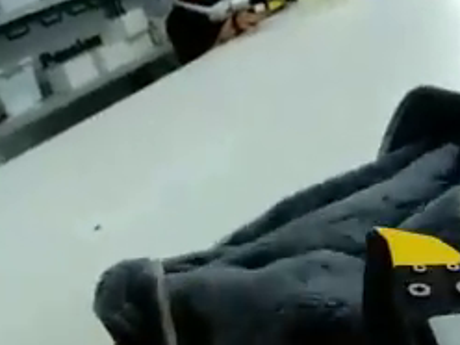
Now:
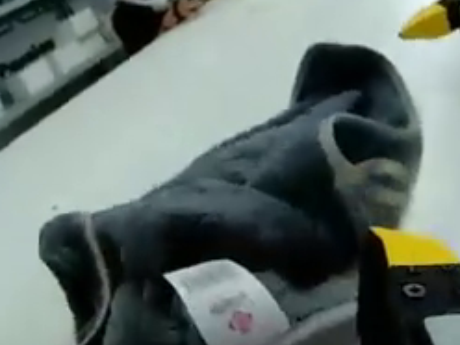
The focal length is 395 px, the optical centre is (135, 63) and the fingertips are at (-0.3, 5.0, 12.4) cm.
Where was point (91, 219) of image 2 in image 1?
[165, 274]
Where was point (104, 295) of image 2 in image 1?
out of view
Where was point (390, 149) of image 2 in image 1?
out of view
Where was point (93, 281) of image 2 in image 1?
[156, 343]
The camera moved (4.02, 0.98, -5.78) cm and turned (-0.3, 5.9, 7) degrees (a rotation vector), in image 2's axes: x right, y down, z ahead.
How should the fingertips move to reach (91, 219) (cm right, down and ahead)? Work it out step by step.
Same point in image 1: (165, 274)
Lens distortion: too large to triangulate
Depth ≈ 26.6 cm
Right of the camera ≈ -3.1 cm
Down from the camera ≈ 11.2 cm
From the fingertips = (right, down, depth) - fingertips = (-3.1, 11.2, 26.6) - (-0.3, 5.0, 12.4) = (-2.8, 6.2, 14.2) cm
Between the fingers? no
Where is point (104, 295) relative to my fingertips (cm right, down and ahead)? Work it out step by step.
Same point in image 1: out of view, so can't triangulate
Depth ≈ 22.6 cm
Right of the camera ≈ -2.0 cm
Down from the camera ≈ 15.2 cm
From the fingertips = (right, down, depth) - fingertips = (-2.0, 15.2, 22.6) - (-0.3, 5.0, 12.4) = (-1.7, 10.2, 10.2) cm
Between the fingers? no
